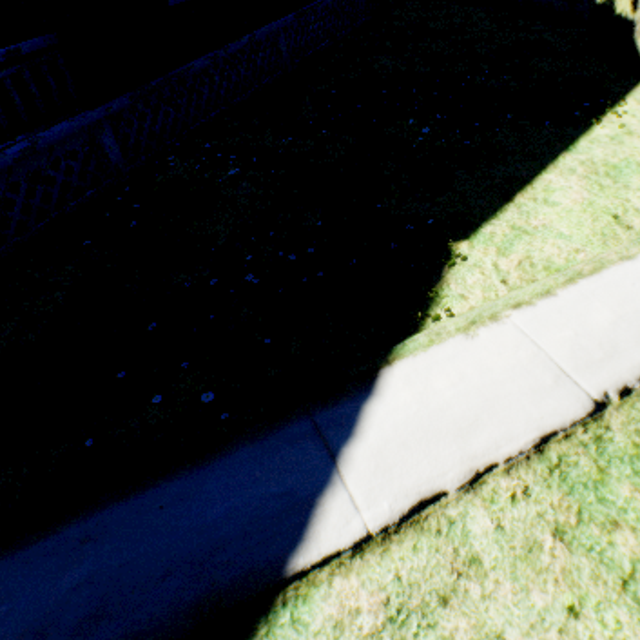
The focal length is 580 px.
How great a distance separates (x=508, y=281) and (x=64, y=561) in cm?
386

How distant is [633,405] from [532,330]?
999 millimetres

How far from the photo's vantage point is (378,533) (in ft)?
11.8

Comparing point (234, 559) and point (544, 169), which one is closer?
point (234, 559)

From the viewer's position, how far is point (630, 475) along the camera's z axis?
11.3 feet

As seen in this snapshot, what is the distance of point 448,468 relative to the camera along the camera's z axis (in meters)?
3.80

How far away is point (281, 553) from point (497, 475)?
1350 mm

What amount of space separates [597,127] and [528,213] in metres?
2.60

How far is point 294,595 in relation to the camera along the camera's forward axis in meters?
3.45

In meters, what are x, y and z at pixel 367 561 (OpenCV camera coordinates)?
(0.30, 1.32, 3.49)

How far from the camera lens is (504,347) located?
4.48m

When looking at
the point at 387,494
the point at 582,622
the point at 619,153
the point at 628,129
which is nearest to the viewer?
the point at 582,622

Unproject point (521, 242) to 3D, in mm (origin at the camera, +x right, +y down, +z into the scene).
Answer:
(2083, -810, 5674)

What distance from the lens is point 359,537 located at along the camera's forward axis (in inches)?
142

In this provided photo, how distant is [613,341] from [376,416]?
192 cm

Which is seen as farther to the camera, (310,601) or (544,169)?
(544,169)

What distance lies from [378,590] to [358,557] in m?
0.22

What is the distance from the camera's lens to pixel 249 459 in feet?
13.9

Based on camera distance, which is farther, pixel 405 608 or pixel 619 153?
pixel 619 153

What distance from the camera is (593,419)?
3.79 m

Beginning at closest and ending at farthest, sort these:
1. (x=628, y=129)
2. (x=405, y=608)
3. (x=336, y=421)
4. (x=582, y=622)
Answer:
(x=582, y=622) → (x=405, y=608) → (x=336, y=421) → (x=628, y=129)

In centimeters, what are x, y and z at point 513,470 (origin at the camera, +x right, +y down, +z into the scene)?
(124, 93, 367)

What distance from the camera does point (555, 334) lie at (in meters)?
4.46
